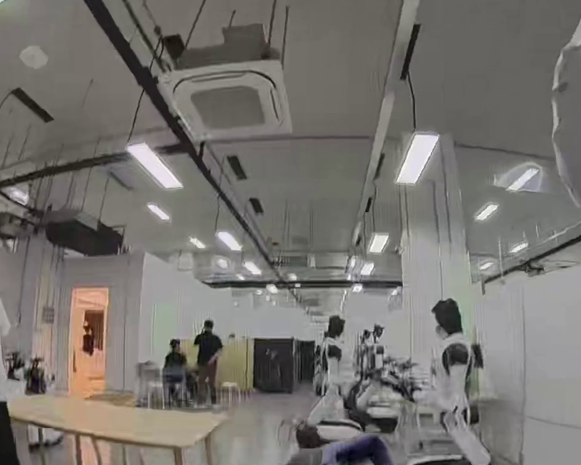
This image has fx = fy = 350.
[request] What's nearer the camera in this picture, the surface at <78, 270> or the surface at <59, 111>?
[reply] surface at <59, 111>
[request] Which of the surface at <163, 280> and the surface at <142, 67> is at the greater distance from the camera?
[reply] surface at <163, 280>
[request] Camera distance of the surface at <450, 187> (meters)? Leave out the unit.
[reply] 5.89
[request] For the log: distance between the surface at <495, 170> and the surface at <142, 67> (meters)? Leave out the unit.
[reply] 6.80
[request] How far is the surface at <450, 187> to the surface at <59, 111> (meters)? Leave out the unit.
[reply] 7.30
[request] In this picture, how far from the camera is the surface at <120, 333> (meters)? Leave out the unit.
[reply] 6.48
